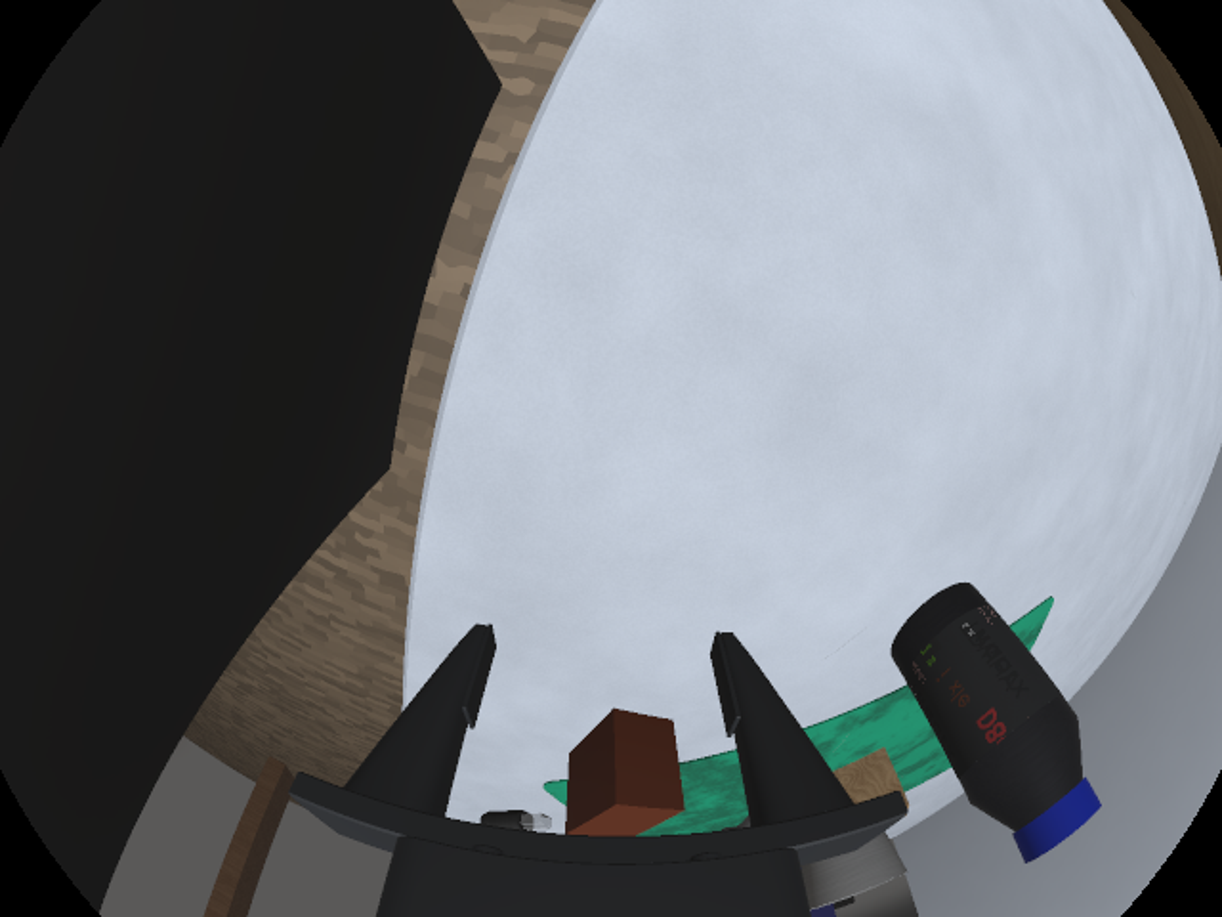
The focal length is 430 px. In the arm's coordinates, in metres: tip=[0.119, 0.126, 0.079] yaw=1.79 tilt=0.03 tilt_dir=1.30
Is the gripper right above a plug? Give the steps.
Plug: pixel (516, 820)
Spot straight below the gripper: (603, 605)
Gap right in the picture: about -0.047 m
Gap up in the picture: about -0.184 m
Picture right, in the arm's axes = (cos(yaw), sin(yaw)) = (cos(1.79), sin(1.79)) = (-0.217, 0.976)
Picture up, in the arm's axes = (-sin(yaw), cos(yaw)) = (-0.976, -0.217)
Move = gap right * picture right + gap up * picture up = -0.047 * (-0.217, 0.976) + (-0.184) * (-0.976, -0.217) = (0.190, -0.006) m
Target = tip + move = (0.119, 0.126) + (0.190, -0.006) = (0.309, 0.120) m
Length of the move = sqrt(0.190^2 + (-0.006)^2) = 0.190 m
Lined up (within 0.02 m)? 0.190 >= 0.02, so no
